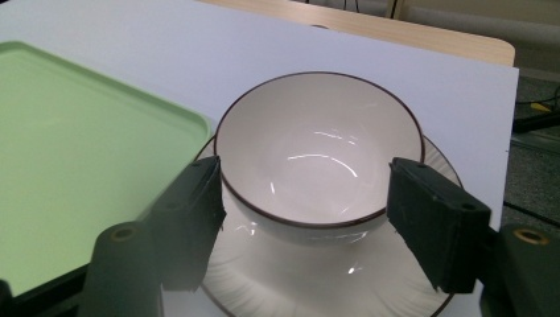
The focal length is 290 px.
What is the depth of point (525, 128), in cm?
110.0
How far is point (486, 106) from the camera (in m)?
0.27
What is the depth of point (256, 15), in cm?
41.1
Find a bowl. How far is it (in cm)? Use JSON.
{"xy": [316, 130], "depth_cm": 20.4}
